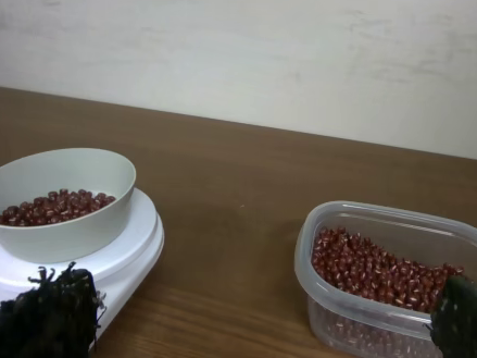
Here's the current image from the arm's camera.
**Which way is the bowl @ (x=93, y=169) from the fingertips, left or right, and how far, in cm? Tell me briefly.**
My estimate is 17.3 centimeters left.

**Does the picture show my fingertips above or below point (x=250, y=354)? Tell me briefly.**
The fingertips appear above point (x=250, y=354) in the picture.

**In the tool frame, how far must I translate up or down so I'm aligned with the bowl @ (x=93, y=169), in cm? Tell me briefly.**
Go 7.7 centimeters down.

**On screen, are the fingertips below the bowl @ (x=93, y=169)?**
Yes.

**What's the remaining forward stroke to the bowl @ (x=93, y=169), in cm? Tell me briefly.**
About 23.4 centimeters, forward only.

